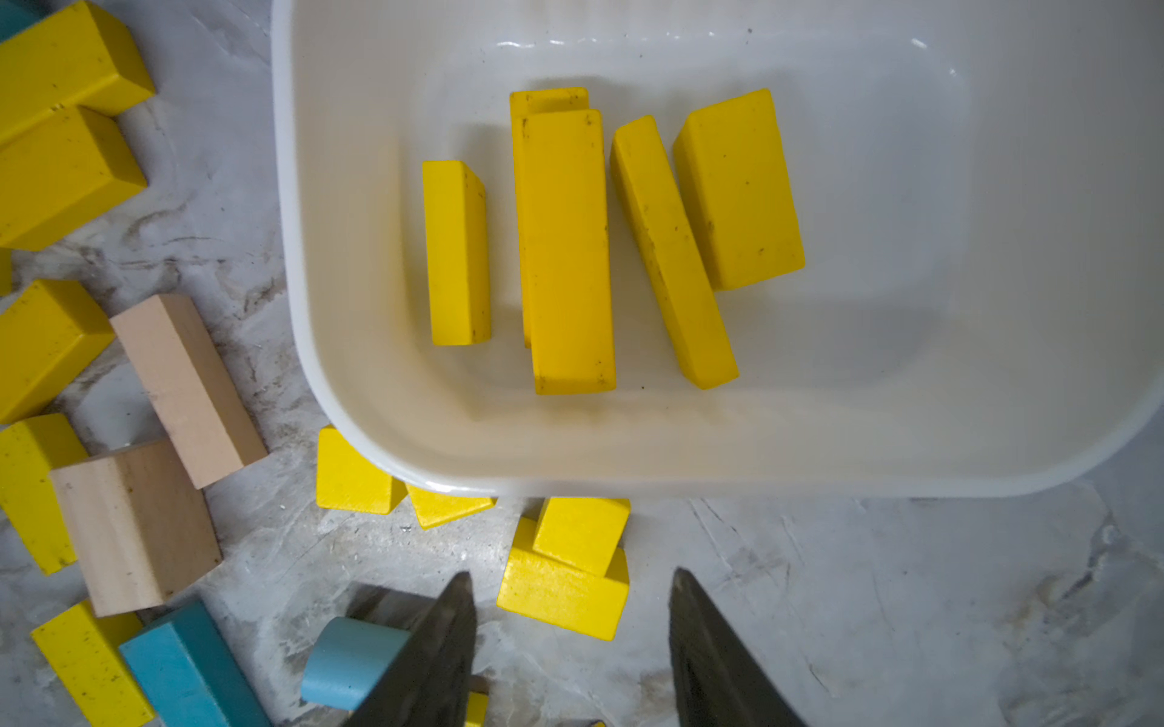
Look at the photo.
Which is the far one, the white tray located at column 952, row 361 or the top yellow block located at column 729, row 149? white tray
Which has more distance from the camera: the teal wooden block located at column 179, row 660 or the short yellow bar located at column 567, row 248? teal wooden block
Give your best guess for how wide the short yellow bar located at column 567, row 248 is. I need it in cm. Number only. 2.8
